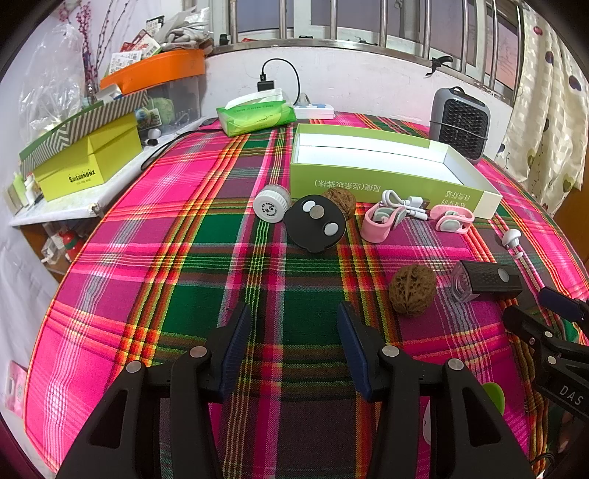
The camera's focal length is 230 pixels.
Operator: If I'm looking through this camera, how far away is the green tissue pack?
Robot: 13.6 in.
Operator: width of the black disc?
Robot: 1.6 in.
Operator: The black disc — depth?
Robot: 6.3 in.
